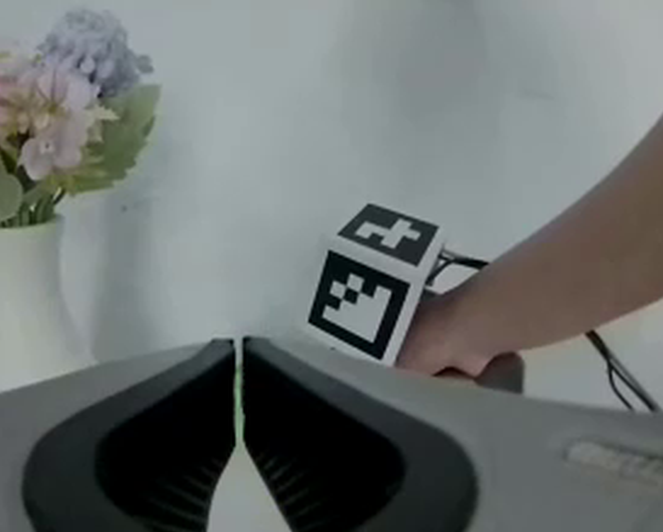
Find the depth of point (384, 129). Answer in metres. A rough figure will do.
I'd say 0.41 metres.
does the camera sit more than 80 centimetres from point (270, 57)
No.
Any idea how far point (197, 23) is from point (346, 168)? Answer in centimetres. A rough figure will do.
Roughly 23 centimetres in a straight line.
